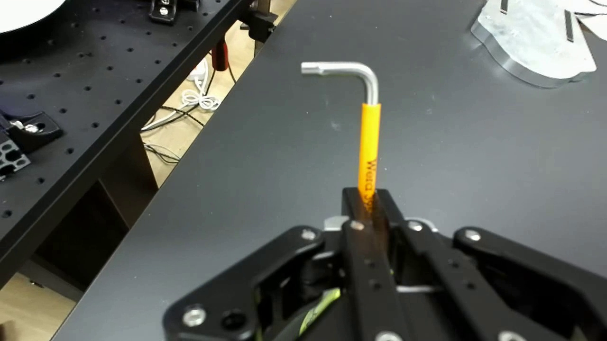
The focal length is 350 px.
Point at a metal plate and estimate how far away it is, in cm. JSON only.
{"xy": [535, 45], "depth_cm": 51.1}
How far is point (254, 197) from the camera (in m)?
0.33
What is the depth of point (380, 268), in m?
0.10
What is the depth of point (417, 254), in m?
0.11
